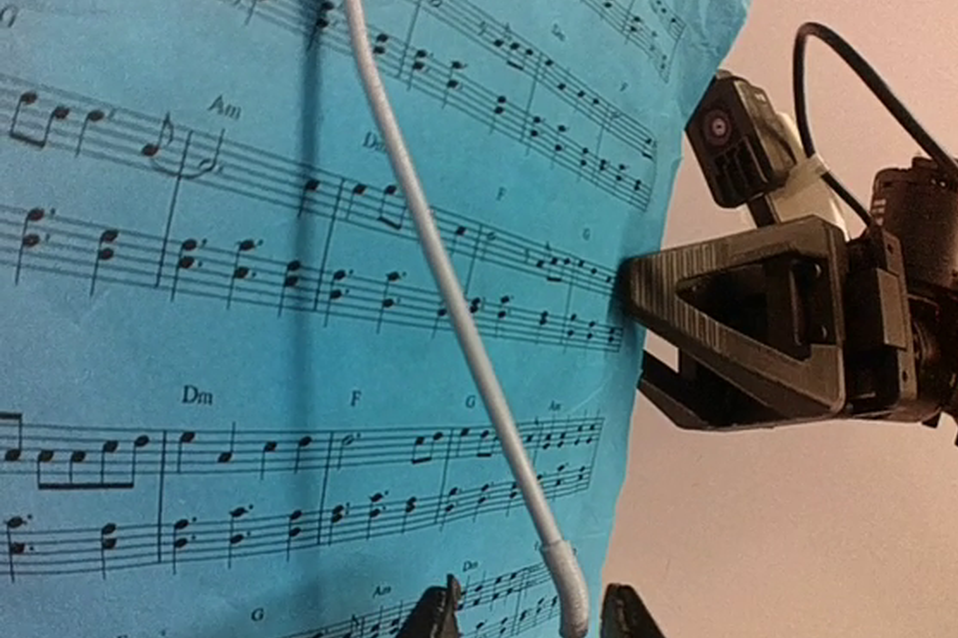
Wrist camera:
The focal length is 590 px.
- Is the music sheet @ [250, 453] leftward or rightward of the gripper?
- Left.
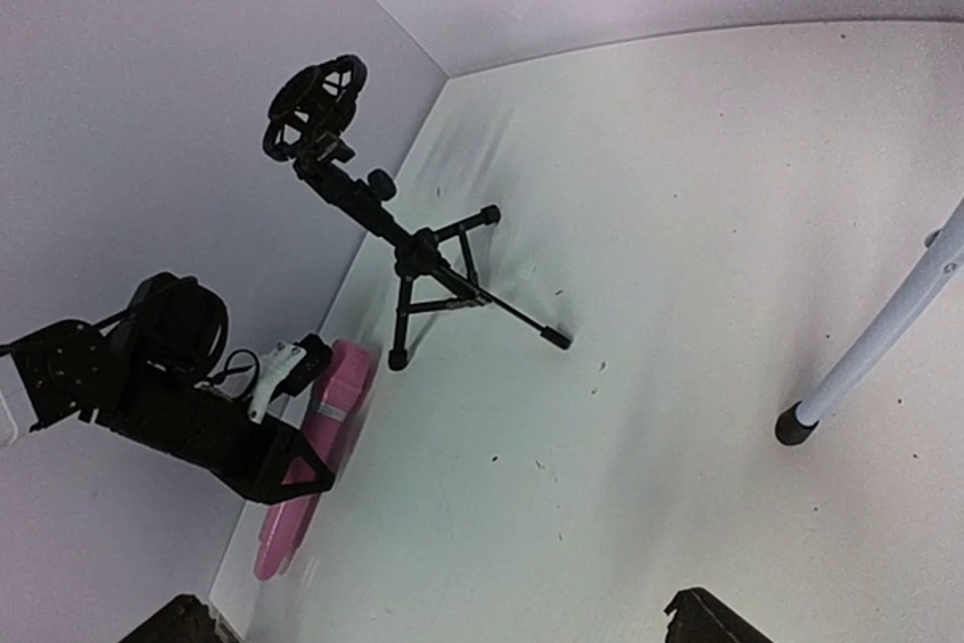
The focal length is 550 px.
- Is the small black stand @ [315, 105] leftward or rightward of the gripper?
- Left.
